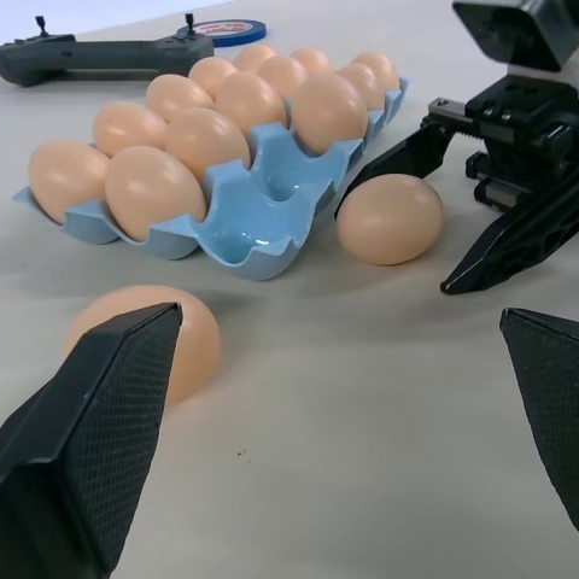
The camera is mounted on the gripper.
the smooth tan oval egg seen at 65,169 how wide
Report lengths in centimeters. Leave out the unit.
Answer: 3.9
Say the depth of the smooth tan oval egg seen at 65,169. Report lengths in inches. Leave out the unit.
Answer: 9.1
